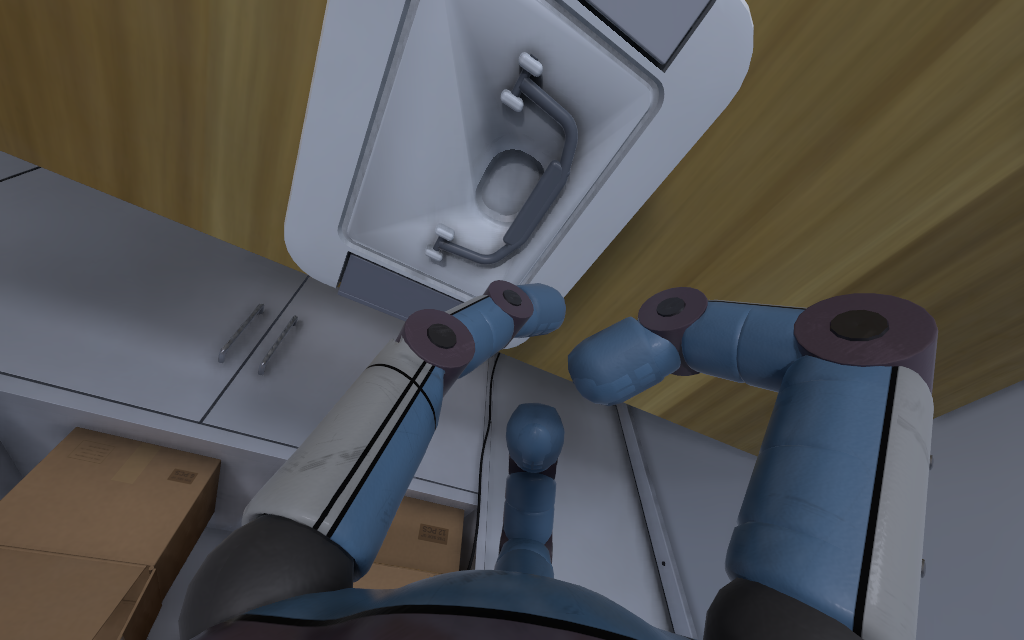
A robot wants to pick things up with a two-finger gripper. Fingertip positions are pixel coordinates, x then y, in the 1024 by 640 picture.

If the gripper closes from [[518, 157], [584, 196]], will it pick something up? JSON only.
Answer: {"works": true}

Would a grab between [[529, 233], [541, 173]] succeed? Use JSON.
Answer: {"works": false, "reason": "too_narrow"}

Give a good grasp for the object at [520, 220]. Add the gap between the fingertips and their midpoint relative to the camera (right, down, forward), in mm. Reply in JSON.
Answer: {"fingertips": [[507, 189], [560, 219]], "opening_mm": 35, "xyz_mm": [13, -64, 204]}

